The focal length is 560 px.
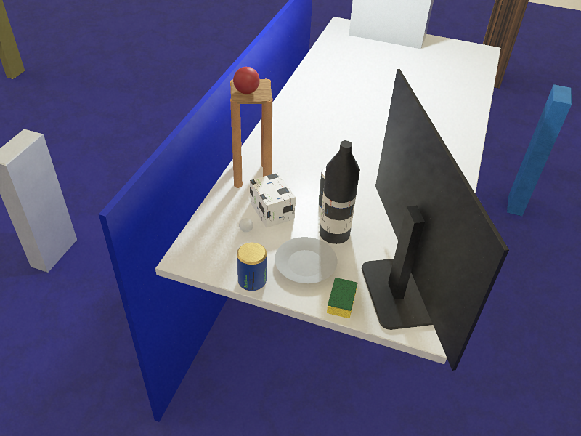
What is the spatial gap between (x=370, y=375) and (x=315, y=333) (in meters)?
0.293

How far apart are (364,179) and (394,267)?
45.7 centimetres

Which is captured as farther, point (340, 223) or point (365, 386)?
point (365, 386)

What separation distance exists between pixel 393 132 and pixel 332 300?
441 mm

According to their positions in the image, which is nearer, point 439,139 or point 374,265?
point 439,139

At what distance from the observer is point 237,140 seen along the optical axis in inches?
63.38

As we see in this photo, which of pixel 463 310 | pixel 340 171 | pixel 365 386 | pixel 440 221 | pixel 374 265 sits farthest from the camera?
pixel 365 386

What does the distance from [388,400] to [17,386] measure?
146.7cm

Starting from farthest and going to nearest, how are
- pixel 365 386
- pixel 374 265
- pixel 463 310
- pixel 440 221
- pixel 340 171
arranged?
1. pixel 365 386
2. pixel 374 265
3. pixel 340 171
4. pixel 440 221
5. pixel 463 310

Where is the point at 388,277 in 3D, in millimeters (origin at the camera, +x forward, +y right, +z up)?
(1481, 258, -155)

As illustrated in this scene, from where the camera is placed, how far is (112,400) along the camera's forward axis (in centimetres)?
219.3

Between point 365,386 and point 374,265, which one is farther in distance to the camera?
point 365,386

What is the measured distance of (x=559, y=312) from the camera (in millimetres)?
2586

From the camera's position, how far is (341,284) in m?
1.422

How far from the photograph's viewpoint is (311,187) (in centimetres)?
174.5

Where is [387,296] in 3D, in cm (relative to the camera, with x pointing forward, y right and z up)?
(143.3, 24.6, -20.0)

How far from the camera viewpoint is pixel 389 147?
56.76 inches

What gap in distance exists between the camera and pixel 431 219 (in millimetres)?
1210

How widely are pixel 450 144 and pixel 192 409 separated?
138.1cm

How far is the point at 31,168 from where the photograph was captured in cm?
234.9

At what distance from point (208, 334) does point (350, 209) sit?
3.884 feet

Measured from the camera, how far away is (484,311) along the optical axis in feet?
8.450

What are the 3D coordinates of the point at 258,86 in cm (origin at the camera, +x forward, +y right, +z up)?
(153.6, -8.8, 35.7)
